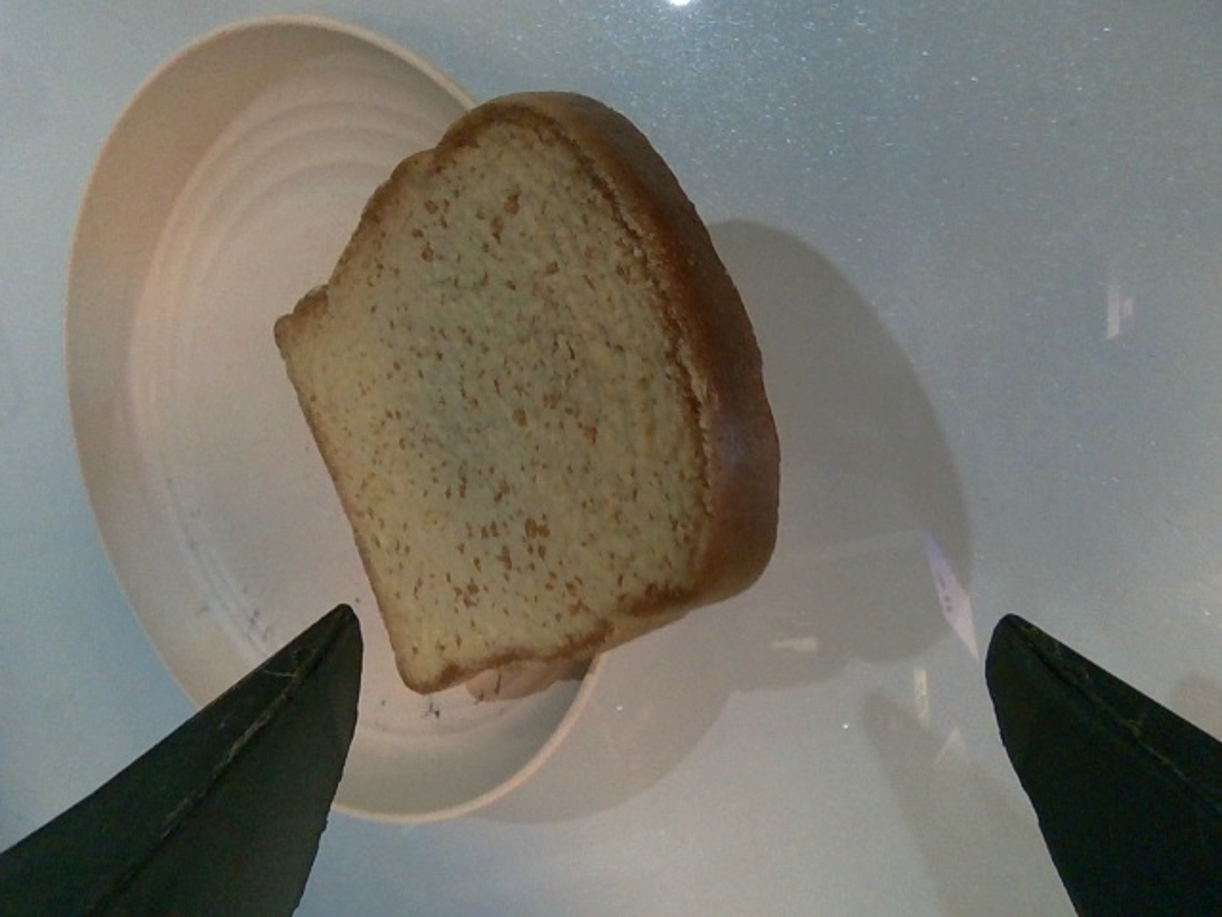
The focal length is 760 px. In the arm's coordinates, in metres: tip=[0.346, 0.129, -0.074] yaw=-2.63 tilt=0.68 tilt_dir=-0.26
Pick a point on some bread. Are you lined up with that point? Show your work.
Bread: pixel (516, 404)
Spot straight below the gripper: (743, 595)
Gap right in the image ≈ -0.046 m
Gap up in the image ≈ 0.030 m
Image right, in the arm's axes = (cos(yaw), sin(yaw)) = (cos(-2.63), sin(-2.63)) = (-0.872, -0.490)
Image up, in the arm's axes = (-sin(yaw), cos(yaw)) = (0.490, -0.872)
Move = gap right · image right + gap up · image up = -0.046 · (-0.872, -0.490) + 0.030 · (0.490, -0.872) = (0.055, -0.004) m
Goal = tip + move = (0.346, 0.129) + (0.055, -0.004) = (0.401, 0.125) m
Distance to move = √(0.055² + (-0.004)²) = 0.055 m
Lined up (within 0.02 m)? 0.055 ≥ 0.02, so no
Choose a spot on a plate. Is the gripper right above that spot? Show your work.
Plate: pixel (172, 289)
Spot straight below the gripper: (743, 595)
Gap right in the image ≈ -0.212 m
Gap up in the image ≈ 0.067 m
Image right, in the arm's axes = (cos(yaw), sin(yaw)) = (cos(-2.63), sin(-2.63)) = (-0.872, -0.490)
Image up, in the arm's axes = (-sin(yaw), cos(yaw)) = (0.490, -0.872)
Move = gap right · image right + gap up · image up = -0.212 · (-0.872, -0.490) + 0.067 · (0.490, -0.872) = (0.218, 0.045) m
Goal = tip + move = (0.346, 0.129) + (0.218, 0.045) = (0.564, 0.174) m
Distance to move = √(0.218² + 0.045²) = 0.223 m
Lined up (within 0.02 m)? 0.223 ≥ 0.02, so no
